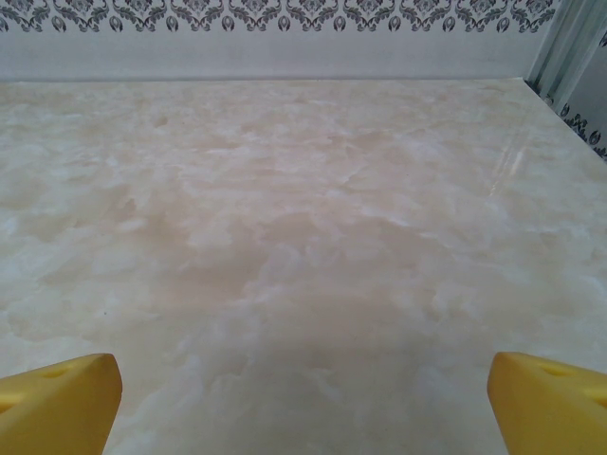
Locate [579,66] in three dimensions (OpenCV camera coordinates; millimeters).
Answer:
(298, -179, 400)

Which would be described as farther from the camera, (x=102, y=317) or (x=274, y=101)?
(x=274, y=101)

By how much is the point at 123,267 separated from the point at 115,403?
0.14m

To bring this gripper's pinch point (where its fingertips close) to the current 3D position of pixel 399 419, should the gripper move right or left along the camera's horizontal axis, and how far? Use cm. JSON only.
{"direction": "right", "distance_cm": 4.2}

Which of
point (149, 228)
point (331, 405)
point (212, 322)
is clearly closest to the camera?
point (331, 405)

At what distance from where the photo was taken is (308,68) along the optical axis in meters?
0.43

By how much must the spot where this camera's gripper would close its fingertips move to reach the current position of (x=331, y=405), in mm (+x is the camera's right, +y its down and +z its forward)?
(12, 43, 74)

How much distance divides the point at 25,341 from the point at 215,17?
35.3 centimetres

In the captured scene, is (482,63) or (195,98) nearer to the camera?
(195,98)

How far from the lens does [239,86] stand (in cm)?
38.3

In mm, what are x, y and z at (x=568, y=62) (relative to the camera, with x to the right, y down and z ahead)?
(290, -186, 404)

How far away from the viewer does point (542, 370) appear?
0.08 metres

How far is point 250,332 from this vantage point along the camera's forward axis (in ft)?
0.63

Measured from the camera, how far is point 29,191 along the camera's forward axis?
0.874 ft

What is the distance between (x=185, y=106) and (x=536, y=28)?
1.275 ft

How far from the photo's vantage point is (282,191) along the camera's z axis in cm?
27.0

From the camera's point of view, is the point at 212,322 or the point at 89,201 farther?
the point at 89,201

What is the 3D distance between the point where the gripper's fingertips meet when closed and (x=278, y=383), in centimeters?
8.9

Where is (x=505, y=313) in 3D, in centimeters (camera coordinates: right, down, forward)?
(11.0, 4.4, 20.1)

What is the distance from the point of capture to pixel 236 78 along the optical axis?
43.4 cm

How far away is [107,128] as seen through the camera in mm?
326

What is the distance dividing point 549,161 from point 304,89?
232mm

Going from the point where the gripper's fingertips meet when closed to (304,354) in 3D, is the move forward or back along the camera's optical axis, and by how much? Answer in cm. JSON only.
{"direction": "forward", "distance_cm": 9.1}

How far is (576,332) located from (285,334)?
15.2cm

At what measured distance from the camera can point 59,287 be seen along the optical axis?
210 millimetres

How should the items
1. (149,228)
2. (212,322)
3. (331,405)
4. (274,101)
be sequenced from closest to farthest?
1. (331,405)
2. (212,322)
3. (149,228)
4. (274,101)

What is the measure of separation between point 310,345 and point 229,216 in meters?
0.11
